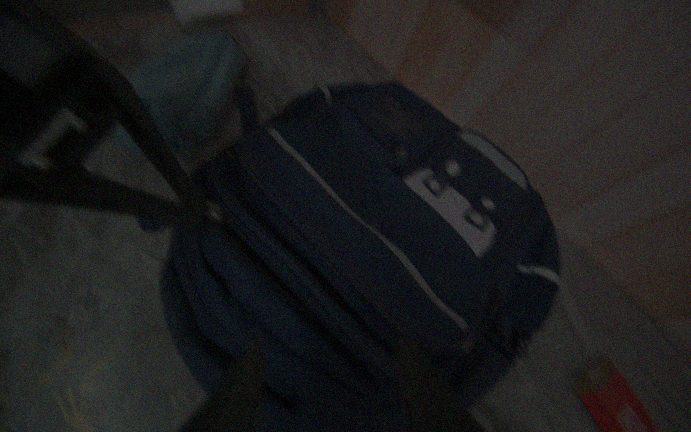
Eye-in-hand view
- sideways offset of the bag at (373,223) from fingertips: 1.6 inches to the right
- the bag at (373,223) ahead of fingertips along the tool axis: 4.7 inches
